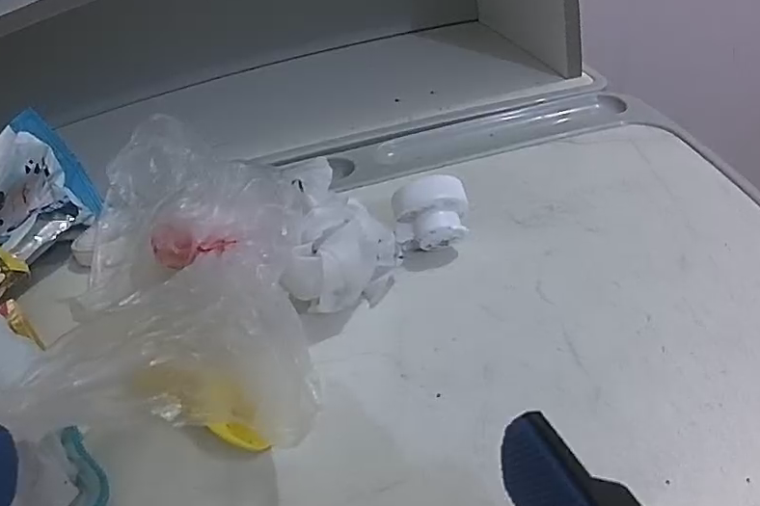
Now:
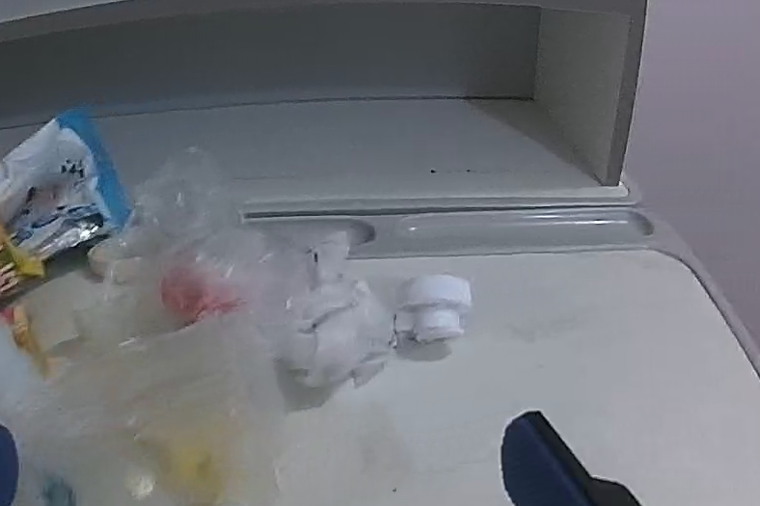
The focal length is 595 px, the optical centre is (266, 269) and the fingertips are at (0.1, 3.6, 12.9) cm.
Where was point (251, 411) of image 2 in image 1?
[271, 346]
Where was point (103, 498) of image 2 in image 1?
[137, 474]
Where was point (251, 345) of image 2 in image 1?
[255, 278]
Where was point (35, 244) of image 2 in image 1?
[14, 244]
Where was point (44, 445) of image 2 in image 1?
[59, 417]
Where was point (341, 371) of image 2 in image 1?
[353, 293]
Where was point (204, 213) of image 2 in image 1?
[180, 173]
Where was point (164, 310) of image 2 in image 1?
[159, 265]
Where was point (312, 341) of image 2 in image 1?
[317, 263]
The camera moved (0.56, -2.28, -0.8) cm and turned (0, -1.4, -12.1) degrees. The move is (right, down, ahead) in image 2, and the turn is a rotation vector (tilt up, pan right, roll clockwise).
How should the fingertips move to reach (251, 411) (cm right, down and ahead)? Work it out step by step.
In image 1: (271, 346)
Lens distortion: small
Without the rotation = (271, 346) rotated by (0, 1.4, 12.1) degrees = (269, 347)
Shift in y = 347 − 411 = -64 px
Pixels from centre = 347 − 269 = 78 px
Depth = (focal length × move down − pixels from centre × move ahead) ÷ shift = (595 × (-2.28) − 78 × (-0.8)) ÷ (-64) = (-1356.6 − (-62.4)) ÷ (-64) = -1294.2 ÷ (-64) = 20.2 cm
Right of the camera = (x − centre x) × depth ÷ focal length = (251 − 266) × 20.2 ÷ 595 = -0.5 cm
Down from the camera = (y − centre y) × depth ÷ focal length = (411 − 269) × 20.2 ÷ 595 = 4.8 cm
From the fingertips = (right, down, depth) − fingertips = (-0.5, 4.8, 20.2) − (0.1, 3.6, 12.9) = (-0.6, 1.2, 7.3) cm
Between the fingers? no
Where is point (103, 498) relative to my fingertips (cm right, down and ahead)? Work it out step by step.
In image 1: (137, 474)
Lens distortion: too large to triangulate
Depth by eye ≈ 19.3 cm
Right of the camera ≈ -5.7 cm
Down from the camera ≈ 8.1 cm
From the fingertips = (right, down, depth) − fingertips = (-5.7, 8.1, 19.3) − (0.1, 3.6, 12.9) = (-5.8, 4.5, 6.4) cm
Between the fingers? no
